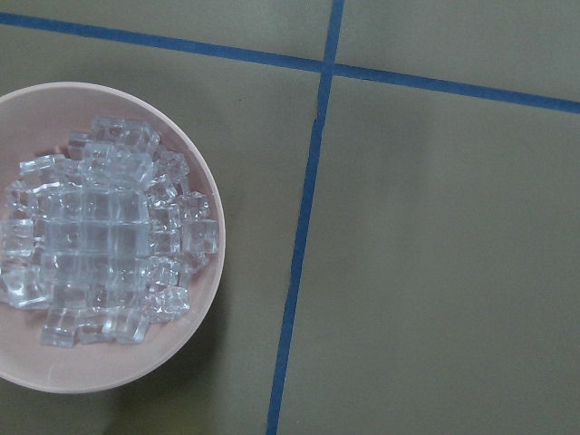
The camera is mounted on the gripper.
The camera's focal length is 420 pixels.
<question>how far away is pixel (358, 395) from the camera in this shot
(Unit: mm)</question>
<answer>It's roughly 373 mm from the lens.</answer>
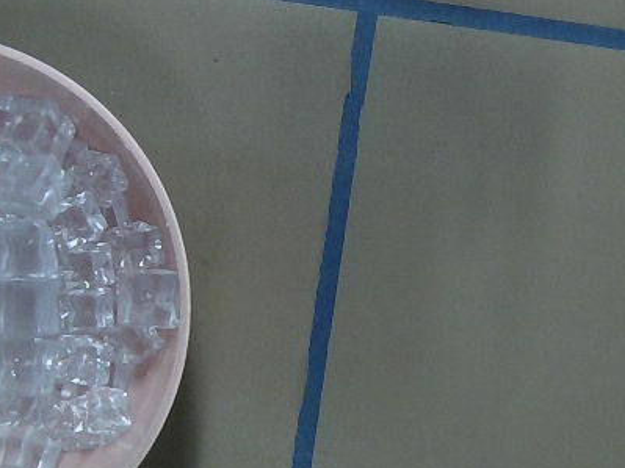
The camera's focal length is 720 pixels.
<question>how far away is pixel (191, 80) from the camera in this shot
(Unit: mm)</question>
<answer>It's roughly 366 mm from the lens.</answer>
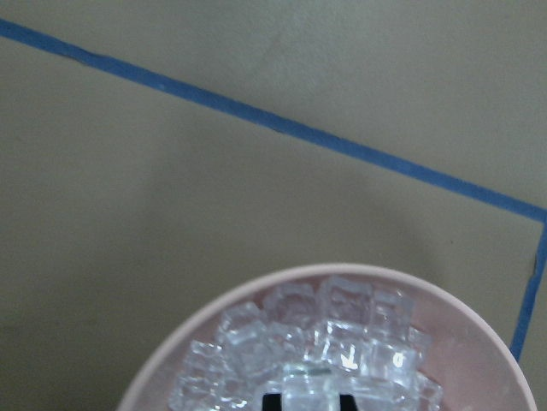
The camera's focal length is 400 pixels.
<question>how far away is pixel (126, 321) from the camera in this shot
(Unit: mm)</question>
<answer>It's roughly 252 mm from the lens.</answer>
